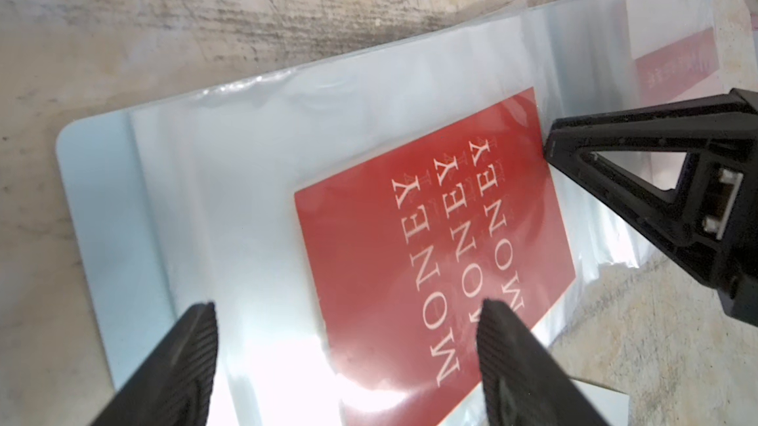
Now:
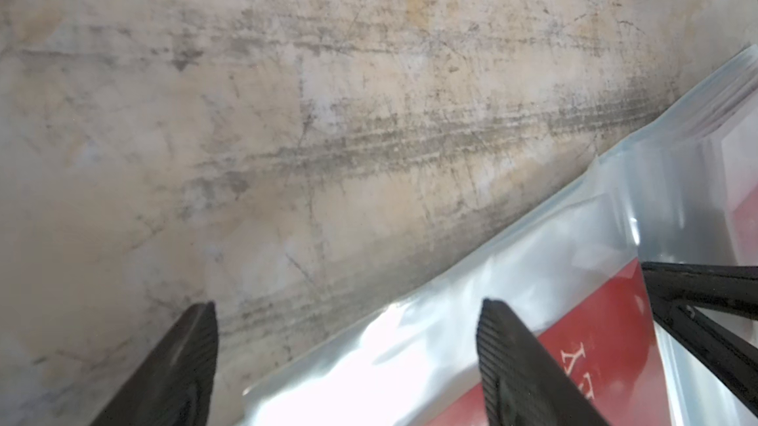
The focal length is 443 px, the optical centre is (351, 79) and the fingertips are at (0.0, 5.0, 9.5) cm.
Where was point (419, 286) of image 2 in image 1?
[365, 48]
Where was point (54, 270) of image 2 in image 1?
out of view
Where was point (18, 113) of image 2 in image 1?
out of view
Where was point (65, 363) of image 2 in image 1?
out of view
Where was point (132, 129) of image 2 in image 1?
out of view
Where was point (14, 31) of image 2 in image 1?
out of view
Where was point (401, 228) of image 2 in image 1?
out of view
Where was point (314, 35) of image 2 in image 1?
out of view
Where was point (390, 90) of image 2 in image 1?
out of view
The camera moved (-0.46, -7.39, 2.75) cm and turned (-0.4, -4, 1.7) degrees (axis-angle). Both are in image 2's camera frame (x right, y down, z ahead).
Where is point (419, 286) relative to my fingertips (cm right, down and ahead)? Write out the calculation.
Same point in image 1: (365, 48)
Lens distortion: small
Corrected for the turn = (365, 48) rotated by (0.4, 4, -1.7) degrees = (395, 44)
Shift in y = 44 - 286 = -242 px
Pixels from centre = 44 - 79 = -35 px
Depth = (focal length × move down - pixels from centre × move ahead) / shift = (443 × (-7.39) - (-35) × 2.75) / (-242) = (-3273.77 - (-96.25)) / (-242) = -3177.52 / (-242) = 13.1 cm
Right of the camera ≈ 2.0 cm
Down from the camera ≈ 5.7 cm
Offset = (right, down, depth) - fingertips = (2.0, 5.7, 13.1) - (0.0, 5.0, 9.5) = (2.0, 0.7, 3.6) cm
Between the fingers? no
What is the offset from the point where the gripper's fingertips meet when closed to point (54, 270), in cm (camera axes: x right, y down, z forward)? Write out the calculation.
Same point in image 1: out of view, so can't triangulate
Depth by eye ≈ 8.9 cm
Right of the camera ≈ -6.0 cm
Down from the camera ≈ 3.6 cm
Offset = (right, down, depth) - fingertips = (-6.0, 3.6, 8.9) - (0.0, 5.0, 9.5) = (-6.0, -1.4, -0.6) cm
Between the fingers? no
